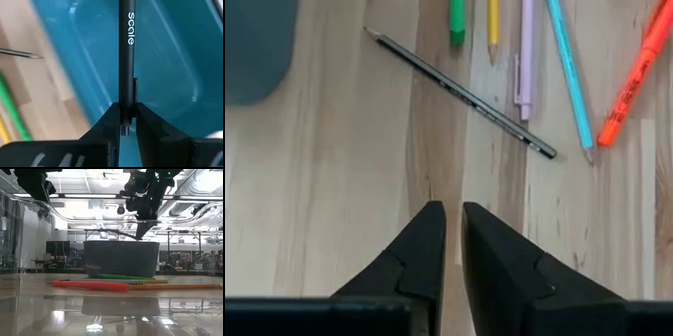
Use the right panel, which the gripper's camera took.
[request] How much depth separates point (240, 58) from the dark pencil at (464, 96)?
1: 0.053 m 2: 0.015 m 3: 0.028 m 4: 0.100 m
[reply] 1
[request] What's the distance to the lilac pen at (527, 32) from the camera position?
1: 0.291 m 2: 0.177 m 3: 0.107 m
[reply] 1
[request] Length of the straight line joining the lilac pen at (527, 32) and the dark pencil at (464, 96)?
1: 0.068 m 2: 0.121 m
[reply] 1
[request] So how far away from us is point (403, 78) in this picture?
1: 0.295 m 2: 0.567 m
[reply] 1
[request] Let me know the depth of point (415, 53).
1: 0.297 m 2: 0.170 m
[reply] 1
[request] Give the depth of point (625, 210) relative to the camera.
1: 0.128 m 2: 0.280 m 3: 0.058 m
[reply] 2
